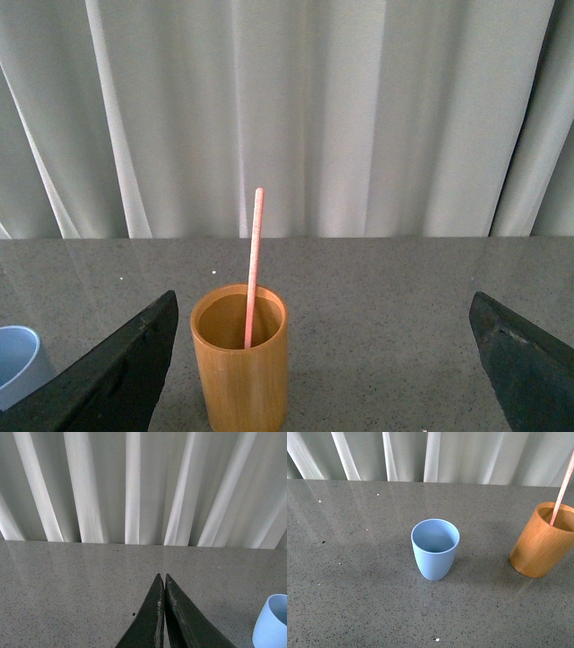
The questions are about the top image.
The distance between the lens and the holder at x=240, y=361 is 27.5cm.
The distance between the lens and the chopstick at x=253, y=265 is 32.5cm.
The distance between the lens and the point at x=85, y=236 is 65.4cm.
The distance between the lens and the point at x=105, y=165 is 60.7cm.
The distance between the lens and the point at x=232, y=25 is 47.5cm.
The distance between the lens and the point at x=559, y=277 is 55.3cm.
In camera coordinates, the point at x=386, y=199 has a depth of 61.8cm.
